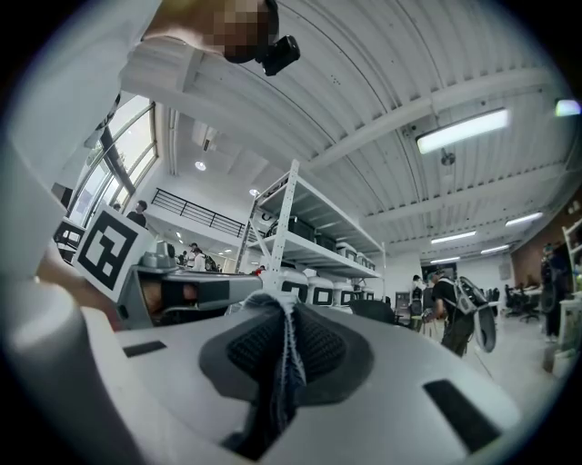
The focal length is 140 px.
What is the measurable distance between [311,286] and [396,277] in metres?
5.018

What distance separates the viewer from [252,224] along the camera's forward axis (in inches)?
42.69

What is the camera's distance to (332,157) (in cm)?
156.9

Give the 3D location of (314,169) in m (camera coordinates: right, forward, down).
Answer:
(0.317, 1.837, -0.914)

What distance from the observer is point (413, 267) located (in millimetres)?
3837

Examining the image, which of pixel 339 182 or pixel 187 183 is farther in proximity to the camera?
pixel 187 183

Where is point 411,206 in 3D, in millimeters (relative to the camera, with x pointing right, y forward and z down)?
(2383, 2200, -534)

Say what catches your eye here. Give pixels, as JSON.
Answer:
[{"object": "cloth", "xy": [285, 363]}]

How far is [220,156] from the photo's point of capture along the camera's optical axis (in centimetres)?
446.5

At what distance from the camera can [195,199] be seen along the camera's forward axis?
505.1cm

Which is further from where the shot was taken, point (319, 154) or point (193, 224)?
point (193, 224)

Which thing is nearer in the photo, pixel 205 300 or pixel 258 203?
pixel 205 300

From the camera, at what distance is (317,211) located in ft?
4.090

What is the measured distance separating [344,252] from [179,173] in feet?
24.621

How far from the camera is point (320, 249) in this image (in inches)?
35.35

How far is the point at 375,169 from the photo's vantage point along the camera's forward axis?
1.769 metres

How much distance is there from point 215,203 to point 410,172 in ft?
20.452

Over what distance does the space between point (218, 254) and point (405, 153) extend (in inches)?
280.35
